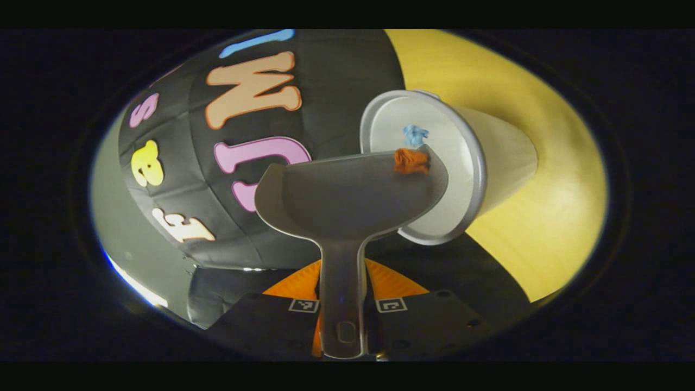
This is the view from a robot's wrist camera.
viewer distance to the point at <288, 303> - 0.064 metres
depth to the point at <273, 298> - 0.066 metres
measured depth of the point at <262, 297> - 0.065 metres
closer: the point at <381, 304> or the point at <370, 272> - the point at <381, 304>
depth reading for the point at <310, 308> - 0.063 metres
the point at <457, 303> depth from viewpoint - 0.055 metres
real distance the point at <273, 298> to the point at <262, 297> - 0.006 metres
